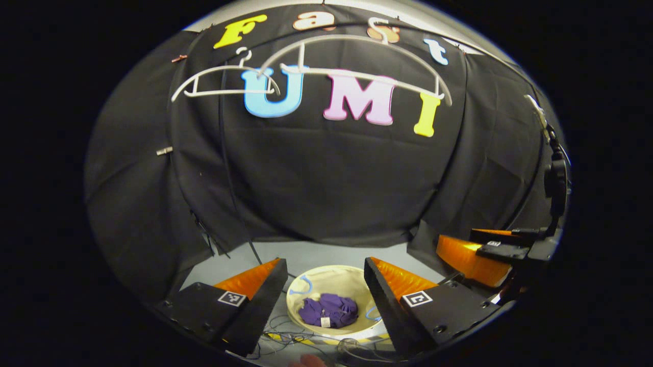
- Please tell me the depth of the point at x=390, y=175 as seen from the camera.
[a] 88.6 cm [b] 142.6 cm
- [a] 88.6 cm
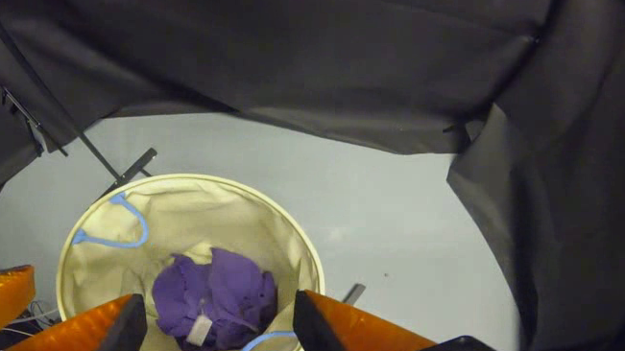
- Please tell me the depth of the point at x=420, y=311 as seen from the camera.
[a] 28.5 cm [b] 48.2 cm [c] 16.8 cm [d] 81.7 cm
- [d] 81.7 cm
